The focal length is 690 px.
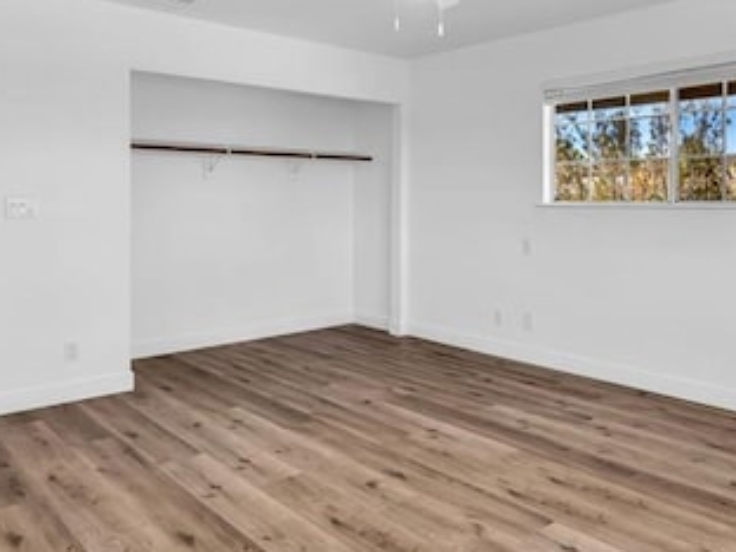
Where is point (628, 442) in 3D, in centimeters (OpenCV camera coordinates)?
(137, 86, 366)

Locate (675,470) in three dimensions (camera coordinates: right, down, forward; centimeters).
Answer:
(146, 91, 329)

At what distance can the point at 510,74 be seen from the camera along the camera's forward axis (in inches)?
207

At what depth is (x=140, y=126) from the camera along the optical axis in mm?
5448

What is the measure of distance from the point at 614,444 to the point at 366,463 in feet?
4.28

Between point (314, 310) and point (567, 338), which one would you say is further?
point (314, 310)

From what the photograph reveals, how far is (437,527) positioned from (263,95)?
175 inches

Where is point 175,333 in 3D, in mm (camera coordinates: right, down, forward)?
(-1593, 462, 5816)

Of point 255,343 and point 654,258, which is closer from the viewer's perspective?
point 654,258

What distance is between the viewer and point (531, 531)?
8.97 feet

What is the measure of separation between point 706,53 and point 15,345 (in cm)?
457

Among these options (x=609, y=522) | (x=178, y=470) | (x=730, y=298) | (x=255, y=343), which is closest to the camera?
(x=609, y=522)

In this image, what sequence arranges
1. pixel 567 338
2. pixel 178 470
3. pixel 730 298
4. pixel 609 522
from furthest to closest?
1. pixel 567 338
2. pixel 730 298
3. pixel 178 470
4. pixel 609 522

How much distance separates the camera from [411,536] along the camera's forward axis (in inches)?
107

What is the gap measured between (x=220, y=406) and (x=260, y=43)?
105 inches

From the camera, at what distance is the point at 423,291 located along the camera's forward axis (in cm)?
623

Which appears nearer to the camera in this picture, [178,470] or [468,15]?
[178,470]

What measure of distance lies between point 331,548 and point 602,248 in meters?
3.06

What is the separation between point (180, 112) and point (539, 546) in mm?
4417

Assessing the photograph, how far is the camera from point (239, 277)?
6.19m

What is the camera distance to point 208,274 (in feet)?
19.6

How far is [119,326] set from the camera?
463cm

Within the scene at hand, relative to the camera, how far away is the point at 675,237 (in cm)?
439
